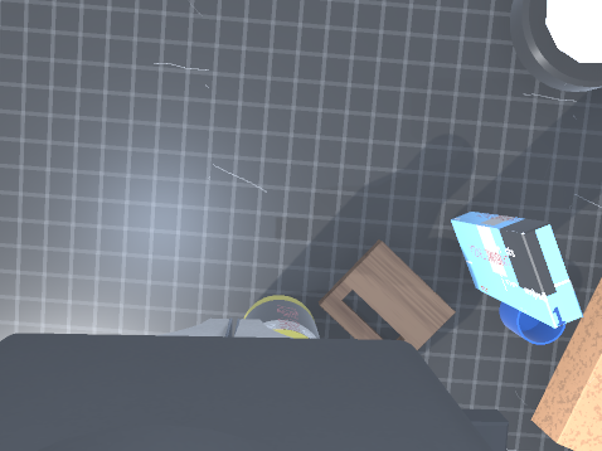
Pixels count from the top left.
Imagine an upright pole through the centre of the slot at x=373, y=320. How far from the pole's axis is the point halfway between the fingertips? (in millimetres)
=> 89mm
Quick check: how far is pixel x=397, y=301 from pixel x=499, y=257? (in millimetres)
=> 78mm
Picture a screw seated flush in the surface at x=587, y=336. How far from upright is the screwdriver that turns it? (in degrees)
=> 90 degrees
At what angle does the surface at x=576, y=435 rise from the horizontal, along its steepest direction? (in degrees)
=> 0 degrees
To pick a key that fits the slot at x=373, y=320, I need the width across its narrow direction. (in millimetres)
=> 10mm
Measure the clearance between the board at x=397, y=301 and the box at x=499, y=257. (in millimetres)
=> 22mm
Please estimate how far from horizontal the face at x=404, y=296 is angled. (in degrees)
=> 0 degrees
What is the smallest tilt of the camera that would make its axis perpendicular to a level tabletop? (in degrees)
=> 5 degrees
